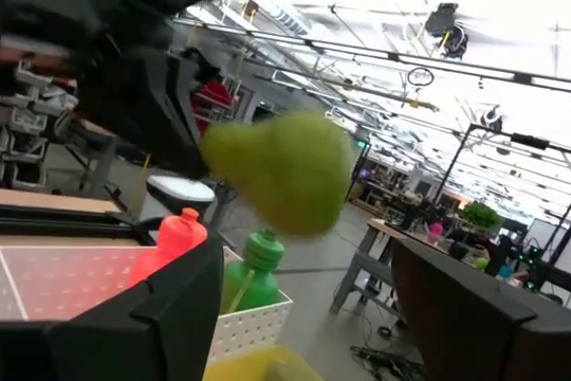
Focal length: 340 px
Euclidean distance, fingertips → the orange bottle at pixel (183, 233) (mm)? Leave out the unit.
249

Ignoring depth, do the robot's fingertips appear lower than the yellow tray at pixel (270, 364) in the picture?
no

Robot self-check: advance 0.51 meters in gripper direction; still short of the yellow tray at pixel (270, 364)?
no

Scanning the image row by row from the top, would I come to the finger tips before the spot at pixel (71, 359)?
yes

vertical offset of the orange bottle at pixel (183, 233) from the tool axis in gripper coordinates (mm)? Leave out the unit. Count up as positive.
-101

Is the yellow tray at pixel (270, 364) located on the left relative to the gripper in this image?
yes

